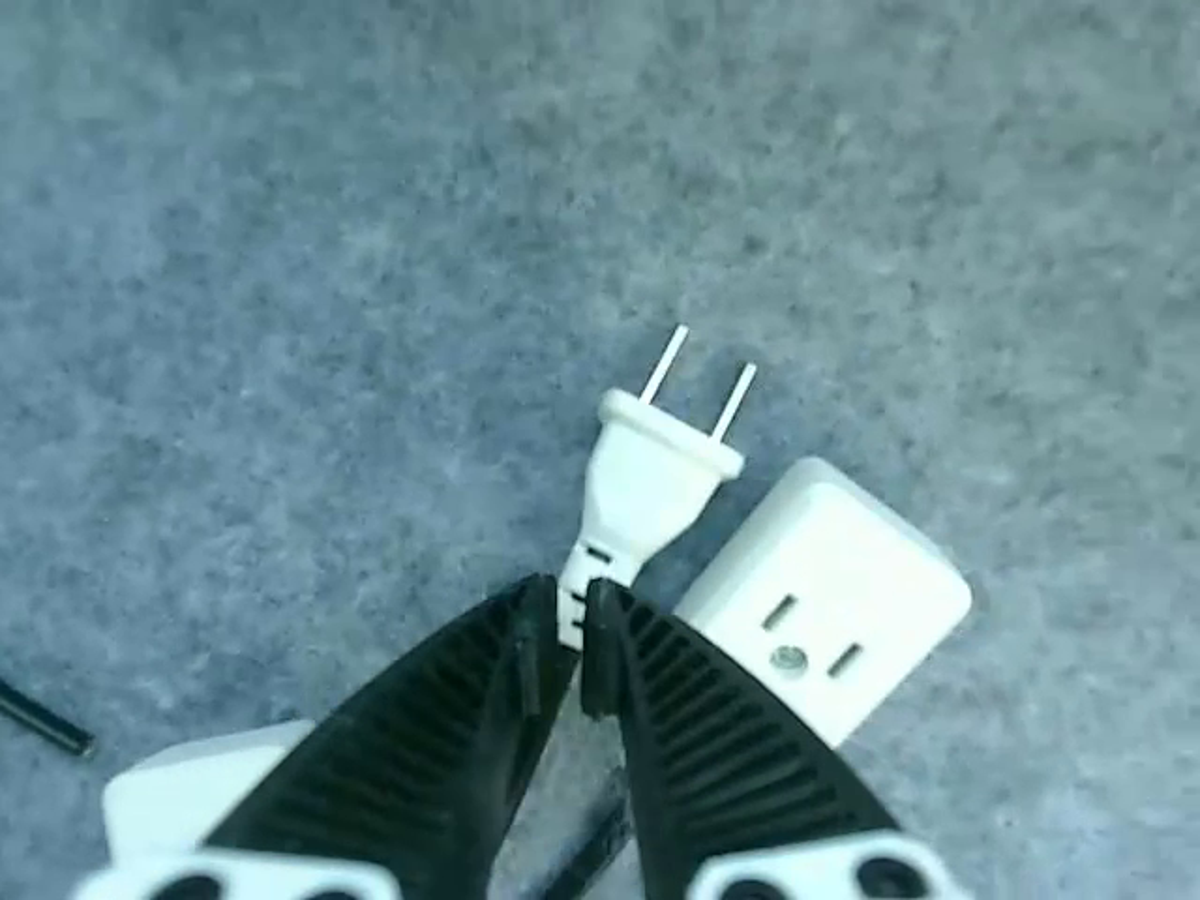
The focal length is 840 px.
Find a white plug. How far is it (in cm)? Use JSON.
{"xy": [657, 469], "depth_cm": 13.1}
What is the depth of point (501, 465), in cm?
14.2
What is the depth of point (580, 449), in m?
0.142
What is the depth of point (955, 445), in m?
0.142
